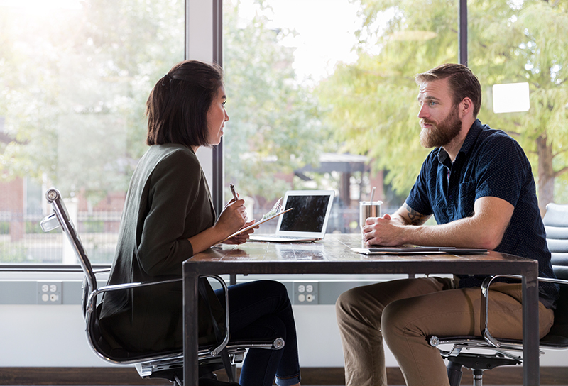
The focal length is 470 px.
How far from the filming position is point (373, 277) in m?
2.80

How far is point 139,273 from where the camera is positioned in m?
1.46

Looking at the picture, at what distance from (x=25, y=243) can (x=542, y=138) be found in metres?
3.19

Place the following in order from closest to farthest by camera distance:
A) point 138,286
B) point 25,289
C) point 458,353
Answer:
point 138,286, point 458,353, point 25,289

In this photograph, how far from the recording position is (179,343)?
1442mm

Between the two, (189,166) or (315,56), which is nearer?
(189,166)

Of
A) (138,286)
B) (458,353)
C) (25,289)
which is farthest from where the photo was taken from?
(25,289)

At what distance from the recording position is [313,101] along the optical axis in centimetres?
288

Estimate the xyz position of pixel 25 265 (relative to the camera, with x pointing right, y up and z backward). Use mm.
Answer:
(-1556, -433, -2809)

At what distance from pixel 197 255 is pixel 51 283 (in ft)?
5.44

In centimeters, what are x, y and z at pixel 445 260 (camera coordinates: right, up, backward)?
(42, -18, -122)

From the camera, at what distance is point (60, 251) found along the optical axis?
283 cm

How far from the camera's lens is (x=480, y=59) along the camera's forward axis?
9.22ft

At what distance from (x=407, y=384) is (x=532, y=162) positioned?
1.88 meters

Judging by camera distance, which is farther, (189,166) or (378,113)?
(378,113)

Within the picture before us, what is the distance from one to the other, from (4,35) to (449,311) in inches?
113

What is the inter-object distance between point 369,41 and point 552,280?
188 cm

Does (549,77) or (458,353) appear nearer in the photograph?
(458,353)

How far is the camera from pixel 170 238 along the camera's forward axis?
137cm

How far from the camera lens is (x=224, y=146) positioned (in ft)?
9.39

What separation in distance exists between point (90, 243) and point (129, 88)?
0.98m

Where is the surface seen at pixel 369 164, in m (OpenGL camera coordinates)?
(0.53, 0.18, -2.91)

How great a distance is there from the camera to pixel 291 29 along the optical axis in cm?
288
